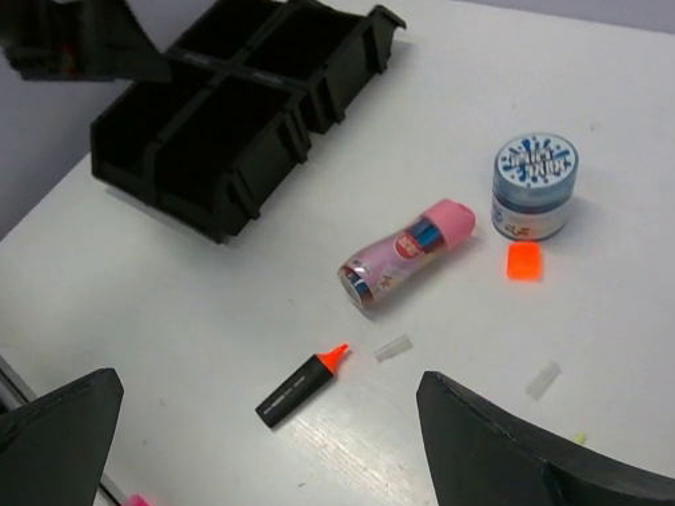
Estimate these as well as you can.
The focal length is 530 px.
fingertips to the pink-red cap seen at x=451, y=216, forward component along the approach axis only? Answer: 0.29 m
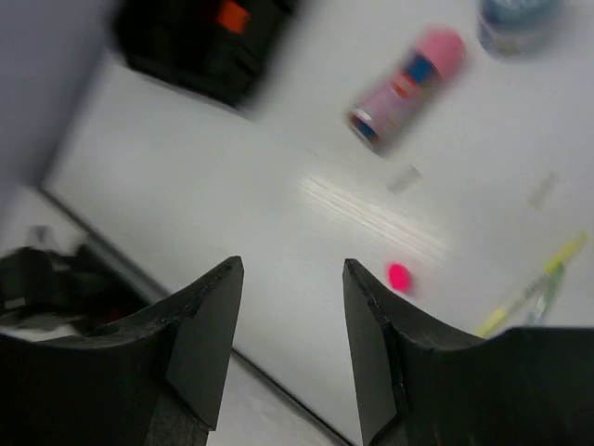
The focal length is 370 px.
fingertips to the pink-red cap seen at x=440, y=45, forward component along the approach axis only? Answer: 0.26 m
